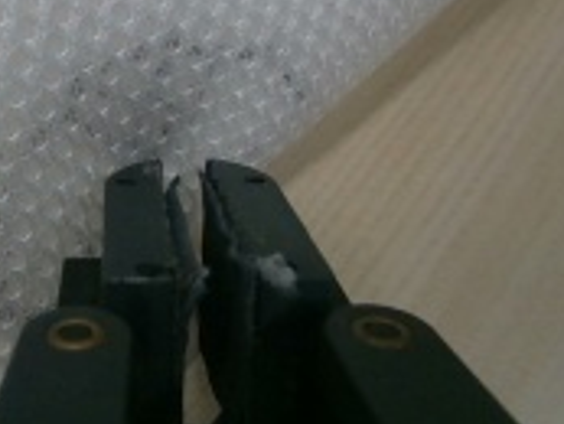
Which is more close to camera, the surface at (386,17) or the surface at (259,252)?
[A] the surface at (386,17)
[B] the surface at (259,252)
[B]
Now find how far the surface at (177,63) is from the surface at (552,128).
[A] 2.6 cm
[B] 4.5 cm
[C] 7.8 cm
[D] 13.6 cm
[C]
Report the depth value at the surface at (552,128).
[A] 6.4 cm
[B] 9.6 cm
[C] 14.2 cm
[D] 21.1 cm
[C]
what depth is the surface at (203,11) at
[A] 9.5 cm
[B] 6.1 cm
[A]
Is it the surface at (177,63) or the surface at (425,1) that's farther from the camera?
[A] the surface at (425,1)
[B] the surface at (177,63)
[A]
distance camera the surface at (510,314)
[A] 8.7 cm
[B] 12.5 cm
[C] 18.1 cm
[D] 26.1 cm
[B]
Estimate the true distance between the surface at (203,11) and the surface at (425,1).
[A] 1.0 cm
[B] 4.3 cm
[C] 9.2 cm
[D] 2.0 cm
[B]
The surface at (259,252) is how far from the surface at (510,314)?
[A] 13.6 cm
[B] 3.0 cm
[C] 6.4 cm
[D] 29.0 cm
[C]
